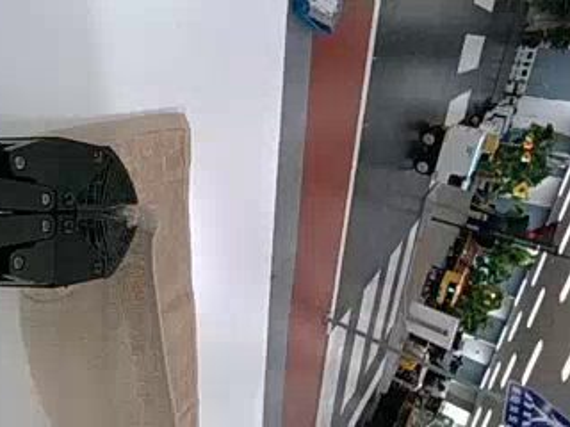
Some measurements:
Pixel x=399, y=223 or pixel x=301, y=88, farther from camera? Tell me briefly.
Pixel x=399, y=223, I'd say.

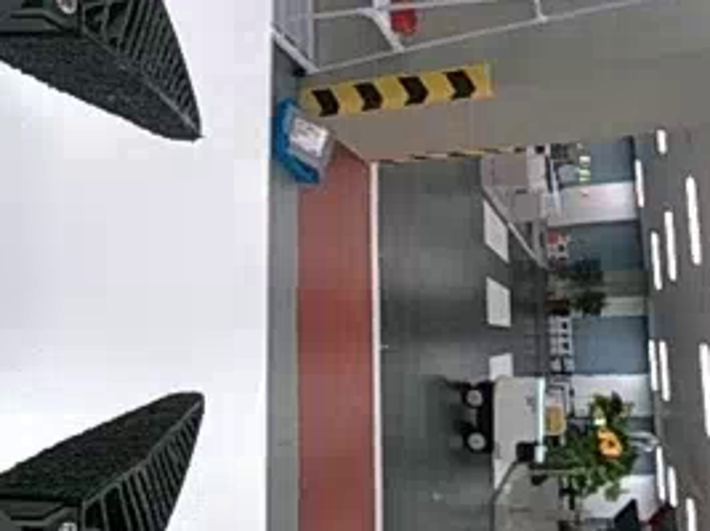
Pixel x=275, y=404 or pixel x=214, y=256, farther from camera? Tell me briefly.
Pixel x=275, y=404, I'd say.

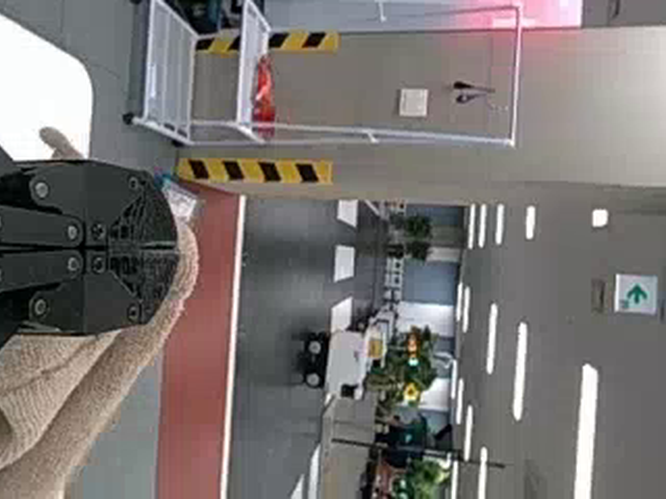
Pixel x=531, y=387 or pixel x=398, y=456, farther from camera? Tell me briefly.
Pixel x=398, y=456, I'd say.

